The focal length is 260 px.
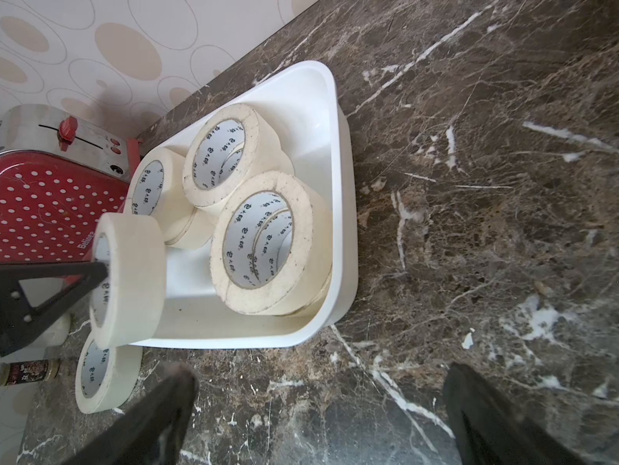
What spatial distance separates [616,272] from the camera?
15.3 cm

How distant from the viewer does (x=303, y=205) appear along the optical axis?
204 mm

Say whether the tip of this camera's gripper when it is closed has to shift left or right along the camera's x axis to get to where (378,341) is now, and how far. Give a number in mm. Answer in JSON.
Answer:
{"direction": "right", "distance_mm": 55}

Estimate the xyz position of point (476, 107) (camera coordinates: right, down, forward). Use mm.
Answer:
(150, -104, 224)

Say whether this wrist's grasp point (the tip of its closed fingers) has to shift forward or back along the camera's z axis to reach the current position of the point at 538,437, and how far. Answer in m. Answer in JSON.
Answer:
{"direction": "back", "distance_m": 0.035}

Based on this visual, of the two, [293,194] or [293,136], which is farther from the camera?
[293,136]

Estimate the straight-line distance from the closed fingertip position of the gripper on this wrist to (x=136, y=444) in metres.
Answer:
0.06

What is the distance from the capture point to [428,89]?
0.836 ft

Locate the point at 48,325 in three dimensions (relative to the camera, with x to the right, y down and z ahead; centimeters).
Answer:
(-23.3, 7.7, 24.5)

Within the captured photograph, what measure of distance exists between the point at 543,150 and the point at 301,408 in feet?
0.95

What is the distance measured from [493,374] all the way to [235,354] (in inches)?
9.96

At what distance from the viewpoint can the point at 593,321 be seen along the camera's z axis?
6.06 inches

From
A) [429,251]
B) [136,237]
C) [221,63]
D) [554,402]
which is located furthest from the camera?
[221,63]

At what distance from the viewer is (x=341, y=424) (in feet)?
0.73

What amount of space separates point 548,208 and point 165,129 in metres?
0.64

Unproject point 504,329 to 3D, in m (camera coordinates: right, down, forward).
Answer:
(0.138, 0.064, 0.177)

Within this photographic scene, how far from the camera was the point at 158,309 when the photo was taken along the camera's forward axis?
240 mm

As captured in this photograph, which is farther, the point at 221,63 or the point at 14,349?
the point at 221,63

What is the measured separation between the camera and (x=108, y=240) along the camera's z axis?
237 mm

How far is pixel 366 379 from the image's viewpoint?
221mm

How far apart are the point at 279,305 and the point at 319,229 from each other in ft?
0.20

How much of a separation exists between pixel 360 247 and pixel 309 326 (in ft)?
0.33

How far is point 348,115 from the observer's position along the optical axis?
11.96 inches

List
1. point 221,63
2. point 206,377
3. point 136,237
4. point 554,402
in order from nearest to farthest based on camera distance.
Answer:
point 554,402
point 136,237
point 206,377
point 221,63

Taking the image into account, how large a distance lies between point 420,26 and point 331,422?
0.38 m

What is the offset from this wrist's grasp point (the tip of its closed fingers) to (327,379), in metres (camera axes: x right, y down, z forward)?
(0.011, 0.076, 0.144)
